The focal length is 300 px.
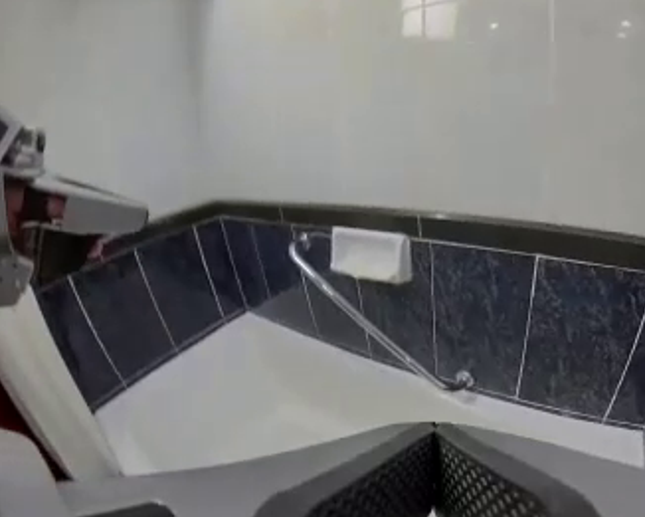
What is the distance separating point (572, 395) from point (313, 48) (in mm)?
1032

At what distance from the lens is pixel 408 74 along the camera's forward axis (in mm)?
521

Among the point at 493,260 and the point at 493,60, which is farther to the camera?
the point at 493,260

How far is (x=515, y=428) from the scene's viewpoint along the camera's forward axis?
0.553 meters

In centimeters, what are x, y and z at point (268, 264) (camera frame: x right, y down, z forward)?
(-19.5, 2.1, 112.7)

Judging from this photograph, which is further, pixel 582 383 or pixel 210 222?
pixel 210 222

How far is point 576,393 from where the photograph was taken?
1.545 feet

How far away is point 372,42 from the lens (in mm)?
550

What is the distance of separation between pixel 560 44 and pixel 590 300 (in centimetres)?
46.5

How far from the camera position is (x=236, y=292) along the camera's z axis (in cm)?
135.8

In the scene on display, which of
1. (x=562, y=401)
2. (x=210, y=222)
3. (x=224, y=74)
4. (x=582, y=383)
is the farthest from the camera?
(x=210, y=222)

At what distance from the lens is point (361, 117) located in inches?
25.02

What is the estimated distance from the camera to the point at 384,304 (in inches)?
31.00

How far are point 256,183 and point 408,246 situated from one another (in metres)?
0.569

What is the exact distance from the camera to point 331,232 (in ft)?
2.712

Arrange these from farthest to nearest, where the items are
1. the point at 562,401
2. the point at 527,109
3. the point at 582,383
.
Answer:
the point at 562,401, the point at 582,383, the point at 527,109

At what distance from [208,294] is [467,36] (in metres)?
1.224

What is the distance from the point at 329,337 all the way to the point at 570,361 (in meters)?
0.760

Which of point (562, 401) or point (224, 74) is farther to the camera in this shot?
point (224, 74)

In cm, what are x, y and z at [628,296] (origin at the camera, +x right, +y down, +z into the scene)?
(53.2, 6.6, 34.3)

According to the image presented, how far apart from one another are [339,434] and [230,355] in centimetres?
57.3

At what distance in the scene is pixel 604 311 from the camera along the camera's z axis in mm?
385

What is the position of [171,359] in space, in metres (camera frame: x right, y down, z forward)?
(-0.610, 0.377, 1.180)
